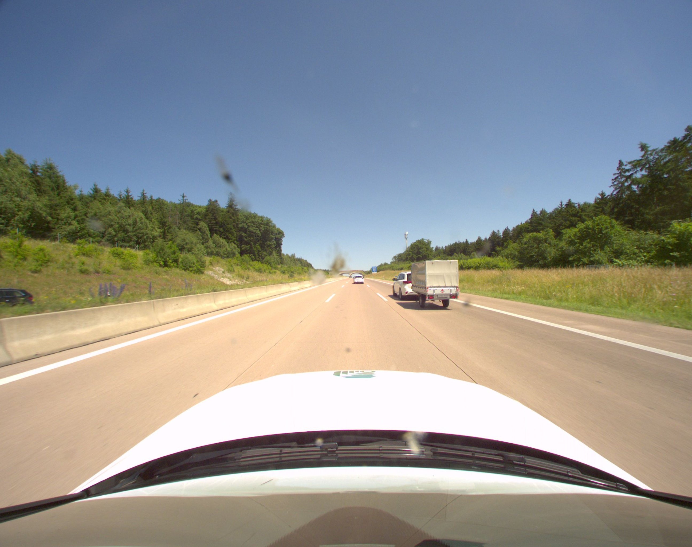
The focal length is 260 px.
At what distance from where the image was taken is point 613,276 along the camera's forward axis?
13.5m

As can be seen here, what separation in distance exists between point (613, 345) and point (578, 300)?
9.55 m

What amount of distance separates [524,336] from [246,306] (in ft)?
38.1

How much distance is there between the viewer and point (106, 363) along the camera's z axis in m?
4.61

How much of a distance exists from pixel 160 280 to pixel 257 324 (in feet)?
145

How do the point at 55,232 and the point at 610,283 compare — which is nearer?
the point at 610,283

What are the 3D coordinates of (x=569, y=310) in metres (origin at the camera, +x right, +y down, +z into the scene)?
(8.47, 1.47, 10.01)

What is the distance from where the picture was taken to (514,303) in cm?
1262

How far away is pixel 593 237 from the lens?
35890 mm

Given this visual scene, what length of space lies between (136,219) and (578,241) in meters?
83.4

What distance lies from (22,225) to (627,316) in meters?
62.3

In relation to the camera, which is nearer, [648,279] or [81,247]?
[648,279]

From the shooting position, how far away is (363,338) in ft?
20.2

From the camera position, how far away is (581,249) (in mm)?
37641

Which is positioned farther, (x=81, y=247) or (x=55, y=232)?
(x=55, y=232)

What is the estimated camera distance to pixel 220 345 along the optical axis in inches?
226

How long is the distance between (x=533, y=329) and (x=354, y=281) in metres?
35.6

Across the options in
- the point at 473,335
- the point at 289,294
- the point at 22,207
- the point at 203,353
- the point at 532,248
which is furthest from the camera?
the point at 532,248

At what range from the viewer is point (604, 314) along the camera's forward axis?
894cm

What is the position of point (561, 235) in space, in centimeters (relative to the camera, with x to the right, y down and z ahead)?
(3726, -627, 4579)

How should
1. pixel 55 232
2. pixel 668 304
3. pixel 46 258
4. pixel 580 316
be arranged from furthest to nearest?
pixel 55 232
pixel 46 258
pixel 668 304
pixel 580 316

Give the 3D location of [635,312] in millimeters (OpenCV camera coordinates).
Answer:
(9602, 1355, 8749)

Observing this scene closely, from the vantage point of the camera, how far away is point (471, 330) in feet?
22.3
